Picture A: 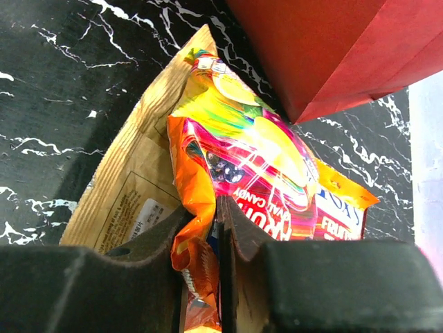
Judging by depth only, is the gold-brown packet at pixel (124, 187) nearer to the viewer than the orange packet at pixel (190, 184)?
no

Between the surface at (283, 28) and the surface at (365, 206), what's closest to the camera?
the surface at (283, 28)

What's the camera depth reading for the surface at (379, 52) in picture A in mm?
182 mm

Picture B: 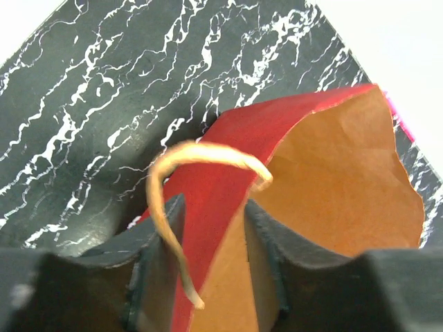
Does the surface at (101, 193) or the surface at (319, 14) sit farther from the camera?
the surface at (319, 14)

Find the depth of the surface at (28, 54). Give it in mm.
324 mm

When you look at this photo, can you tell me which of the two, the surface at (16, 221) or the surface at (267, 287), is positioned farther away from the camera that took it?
the surface at (16, 221)

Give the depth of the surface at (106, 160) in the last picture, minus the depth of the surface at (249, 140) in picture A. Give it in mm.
212 mm

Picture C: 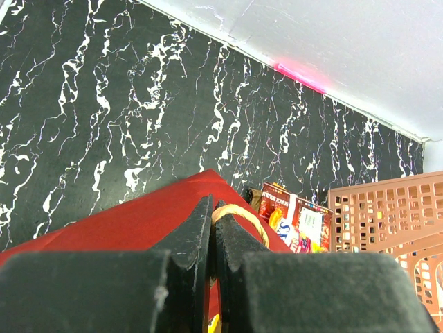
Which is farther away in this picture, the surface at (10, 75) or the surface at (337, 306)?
the surface at (10, 75)

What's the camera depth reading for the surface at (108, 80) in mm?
476 mm

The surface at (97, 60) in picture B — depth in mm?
354 mm

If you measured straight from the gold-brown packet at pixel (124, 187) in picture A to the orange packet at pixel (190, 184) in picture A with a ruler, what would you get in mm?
57 mm

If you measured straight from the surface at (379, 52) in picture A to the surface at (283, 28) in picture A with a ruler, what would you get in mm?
73 mm

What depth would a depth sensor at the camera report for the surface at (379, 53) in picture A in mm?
185 mm

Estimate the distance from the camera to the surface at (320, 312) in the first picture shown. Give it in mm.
32 mm

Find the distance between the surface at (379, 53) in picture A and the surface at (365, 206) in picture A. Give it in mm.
155 mm

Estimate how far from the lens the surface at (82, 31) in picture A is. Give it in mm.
212 mm

